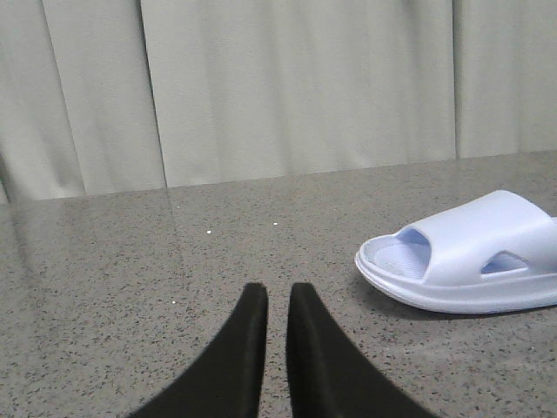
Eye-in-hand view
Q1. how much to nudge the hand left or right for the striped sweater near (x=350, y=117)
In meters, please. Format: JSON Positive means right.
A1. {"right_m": null}

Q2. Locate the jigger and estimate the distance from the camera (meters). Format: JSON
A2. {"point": null, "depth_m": null}

